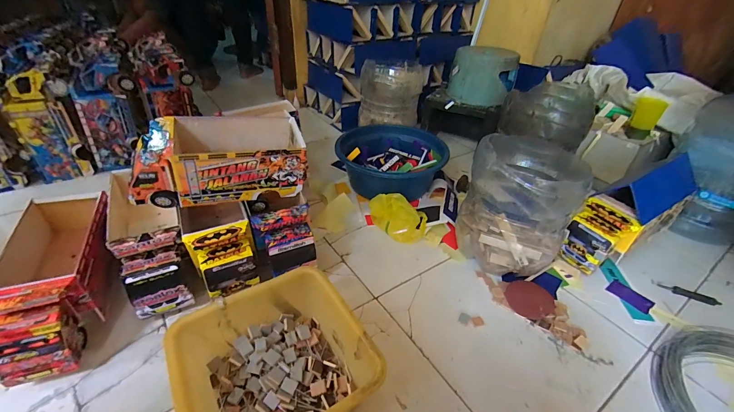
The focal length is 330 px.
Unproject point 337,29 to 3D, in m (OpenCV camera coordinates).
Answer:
(-0.116, -0.688, 1.270)

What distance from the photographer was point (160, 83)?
104.7cm

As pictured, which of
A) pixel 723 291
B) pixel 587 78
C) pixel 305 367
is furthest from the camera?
pixel 587 78

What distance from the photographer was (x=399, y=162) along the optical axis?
1.038 m

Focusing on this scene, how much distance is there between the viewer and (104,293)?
0.639 metres

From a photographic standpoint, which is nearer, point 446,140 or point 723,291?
point 723,291

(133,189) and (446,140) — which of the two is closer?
(133,189)

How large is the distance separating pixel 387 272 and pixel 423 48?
1144 mm

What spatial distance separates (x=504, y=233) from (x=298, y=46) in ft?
4.033

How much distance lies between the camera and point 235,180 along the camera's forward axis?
665 millimetres

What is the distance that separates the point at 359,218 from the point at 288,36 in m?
0.990

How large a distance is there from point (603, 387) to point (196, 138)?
3.049ft

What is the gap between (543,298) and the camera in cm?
71.8

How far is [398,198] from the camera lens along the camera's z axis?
0.886 m

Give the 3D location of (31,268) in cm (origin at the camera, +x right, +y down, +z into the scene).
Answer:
(-64.3, 12.0, 62.5)

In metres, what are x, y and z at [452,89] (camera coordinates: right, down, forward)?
(0.321, -0.439, 1.233)

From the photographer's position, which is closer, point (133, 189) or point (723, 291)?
point (133, 189)

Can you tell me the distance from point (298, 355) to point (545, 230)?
0.569 meters

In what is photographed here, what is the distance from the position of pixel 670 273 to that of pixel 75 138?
1695 millimetres

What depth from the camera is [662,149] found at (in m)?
1.089

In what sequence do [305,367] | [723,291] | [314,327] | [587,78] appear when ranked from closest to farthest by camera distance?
[305,367] → [314,327] → [723,291] → [587,78]

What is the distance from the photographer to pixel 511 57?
1.146m

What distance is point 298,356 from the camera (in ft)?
1.931
